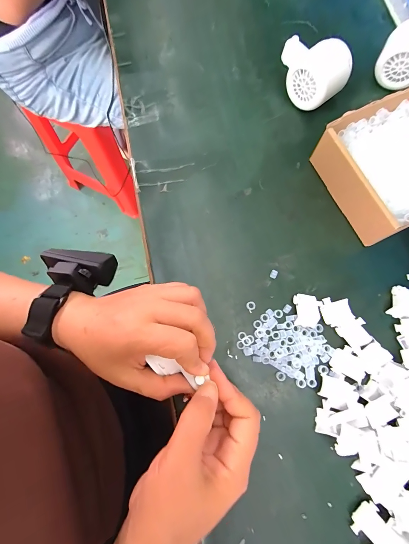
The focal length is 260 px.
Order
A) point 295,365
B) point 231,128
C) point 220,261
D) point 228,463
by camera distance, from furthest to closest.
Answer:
point 231,128 → point 220,261 → point 295,365 → point 228,463

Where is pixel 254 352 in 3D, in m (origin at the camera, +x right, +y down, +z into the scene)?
(0.051, 0.083, 0.269)

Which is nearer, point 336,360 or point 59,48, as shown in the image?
point 336,360

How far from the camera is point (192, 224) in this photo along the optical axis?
309 mm

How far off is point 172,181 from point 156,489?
0.291m

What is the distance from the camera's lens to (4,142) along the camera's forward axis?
118.6cm

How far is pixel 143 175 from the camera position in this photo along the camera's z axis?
1.033 ft

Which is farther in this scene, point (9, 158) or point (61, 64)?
point (9, 158)

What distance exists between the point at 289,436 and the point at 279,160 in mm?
310

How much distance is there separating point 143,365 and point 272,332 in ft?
0.446

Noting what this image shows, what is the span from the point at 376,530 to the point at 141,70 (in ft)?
1.845

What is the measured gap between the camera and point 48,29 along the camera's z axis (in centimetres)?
49.6

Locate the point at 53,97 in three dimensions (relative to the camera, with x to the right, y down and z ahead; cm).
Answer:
(-33.3, -38.6, 57.9)

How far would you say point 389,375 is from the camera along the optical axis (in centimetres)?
25.8

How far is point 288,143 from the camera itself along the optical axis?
0.336 m

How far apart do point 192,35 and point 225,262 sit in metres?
0.324

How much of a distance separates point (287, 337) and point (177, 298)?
132mm

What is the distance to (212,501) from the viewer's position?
0.175 metres

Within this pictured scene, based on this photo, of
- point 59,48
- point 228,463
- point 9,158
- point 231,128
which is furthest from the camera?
point 9,158

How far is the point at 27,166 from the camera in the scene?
3.828 feet

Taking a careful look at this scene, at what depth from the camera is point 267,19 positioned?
380mm

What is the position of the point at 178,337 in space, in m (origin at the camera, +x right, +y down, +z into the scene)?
(-0.019, 0.048, 0.192)

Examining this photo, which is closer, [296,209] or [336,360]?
[336,360]
